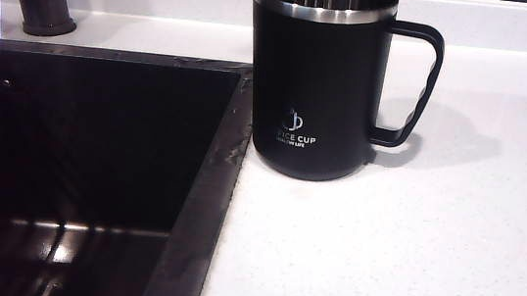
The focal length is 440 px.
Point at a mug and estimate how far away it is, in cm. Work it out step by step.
Position in the image: (324, 79)
Endpoints: (253, 76), (437, 77)
Apparent size = sqrt((437 - 253)**2 + (77 - 76)**2) = 184 px
True size ~ 11.0 cm
Depth = focal length * true size / apparent size = 440 * 11.0 / 184 = 26.3 cm
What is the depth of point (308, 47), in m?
0.236
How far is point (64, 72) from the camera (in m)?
0.409
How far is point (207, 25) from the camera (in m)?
0.511
